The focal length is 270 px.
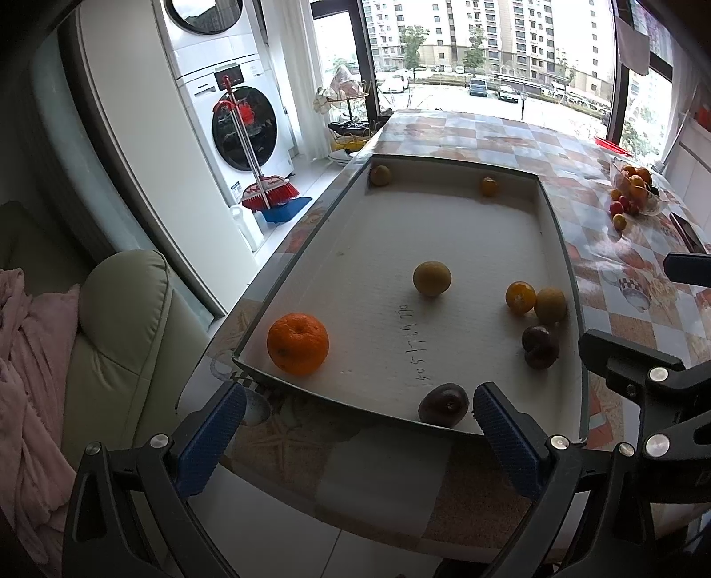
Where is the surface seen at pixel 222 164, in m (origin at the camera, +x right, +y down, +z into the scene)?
(-0.642, -0.668, 1.073)

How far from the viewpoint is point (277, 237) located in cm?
124.3

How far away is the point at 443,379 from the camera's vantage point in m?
0.160

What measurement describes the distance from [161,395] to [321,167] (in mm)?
1627

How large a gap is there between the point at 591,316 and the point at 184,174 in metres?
0.975

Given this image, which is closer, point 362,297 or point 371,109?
point 362,297

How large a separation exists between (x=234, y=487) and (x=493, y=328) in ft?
0.666

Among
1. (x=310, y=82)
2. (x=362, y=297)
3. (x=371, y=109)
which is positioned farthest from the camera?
(x=371, y=109)

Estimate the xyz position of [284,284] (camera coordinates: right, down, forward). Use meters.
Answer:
(-0.053, -0.015, 0.195)

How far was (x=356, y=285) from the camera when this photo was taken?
8.56 inches

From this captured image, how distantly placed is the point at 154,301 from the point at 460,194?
52.8cm

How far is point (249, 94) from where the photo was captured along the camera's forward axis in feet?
3.400

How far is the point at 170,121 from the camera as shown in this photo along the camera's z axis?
53.1cm

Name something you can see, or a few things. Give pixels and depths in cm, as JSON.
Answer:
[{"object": "washing machine", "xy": [261, 126], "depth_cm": 120.6}, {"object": "dark red fruit", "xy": [540, 347], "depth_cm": 13.9}, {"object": "large orange", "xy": [297, 343], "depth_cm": 15.5}, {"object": "shallow white tray", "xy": [445, 231], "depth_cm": 24.5}, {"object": "checkered table", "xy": [498, 134], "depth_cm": 41.8}, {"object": "small orange fruit", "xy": [520, 297], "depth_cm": 16.6}]

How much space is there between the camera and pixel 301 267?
21.1cm

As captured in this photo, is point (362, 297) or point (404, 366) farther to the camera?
point (362, 297)

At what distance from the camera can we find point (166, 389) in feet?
1.494

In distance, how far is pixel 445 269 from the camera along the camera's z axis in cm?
18.5
